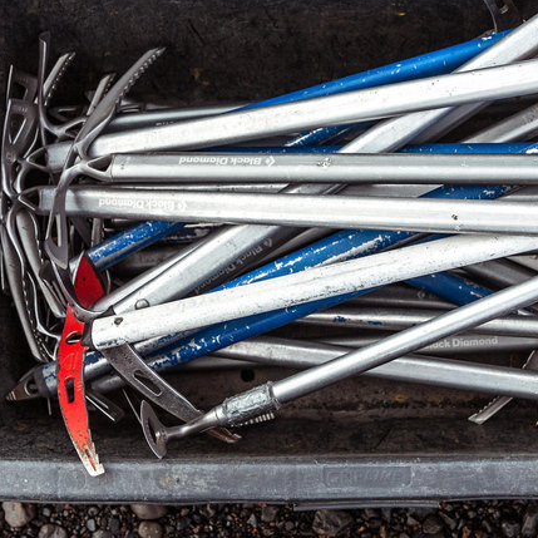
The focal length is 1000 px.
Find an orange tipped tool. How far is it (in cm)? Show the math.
Position in the image: (75, 369)
Opposite edges: (83, 256), (88, 472)
Apparent span = sqrt((88 - 83)^2 + (472 - 256)^2) = 216 px
True span ≈ 18.6 cm
Depth = focal length * true span / apparent span = 1000 * 18.6 / 216 = 86.1 cm
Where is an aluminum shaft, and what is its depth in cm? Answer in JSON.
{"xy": [408, 212], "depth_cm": 81.5}
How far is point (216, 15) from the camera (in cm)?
93.6
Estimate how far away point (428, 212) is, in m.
0.809
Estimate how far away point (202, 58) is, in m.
0.996
